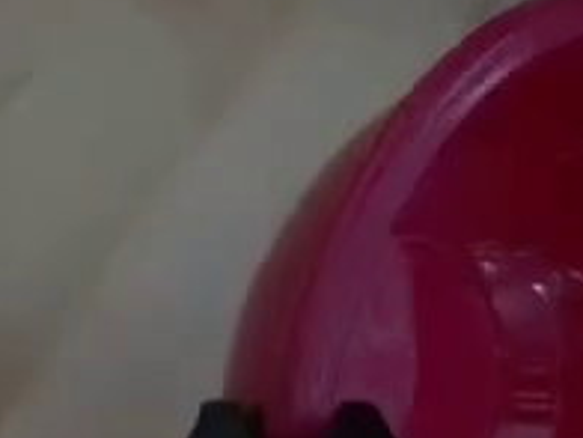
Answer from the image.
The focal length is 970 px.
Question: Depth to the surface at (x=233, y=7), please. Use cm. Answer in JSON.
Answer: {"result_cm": 28}

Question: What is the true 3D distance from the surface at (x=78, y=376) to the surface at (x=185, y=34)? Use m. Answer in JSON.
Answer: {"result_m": 0.10}

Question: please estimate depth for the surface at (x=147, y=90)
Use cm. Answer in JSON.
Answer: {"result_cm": 25}

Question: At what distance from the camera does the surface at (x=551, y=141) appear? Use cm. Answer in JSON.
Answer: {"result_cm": 15}

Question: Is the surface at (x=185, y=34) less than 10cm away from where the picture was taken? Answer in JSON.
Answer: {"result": false}

